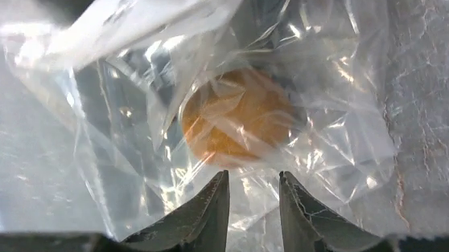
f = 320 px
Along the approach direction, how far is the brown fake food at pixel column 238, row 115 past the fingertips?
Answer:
Around 4.4 cm to go.
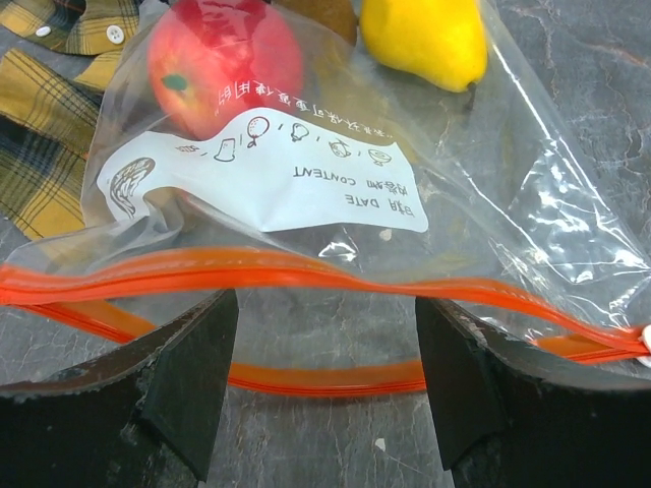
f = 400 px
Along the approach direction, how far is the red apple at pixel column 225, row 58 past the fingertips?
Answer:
Around 10.3 cm to go.
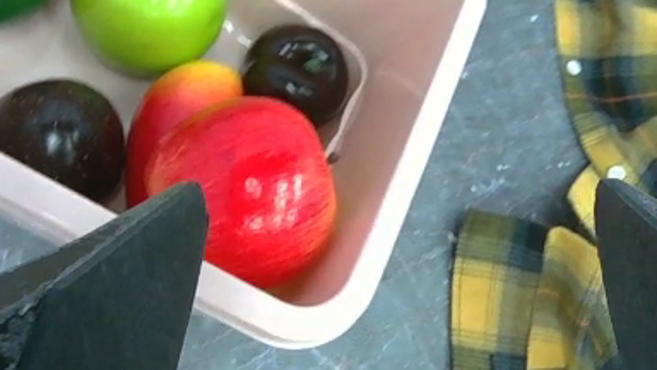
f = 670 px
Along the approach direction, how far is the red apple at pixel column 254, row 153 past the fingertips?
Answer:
Around 7.2 cm to go.
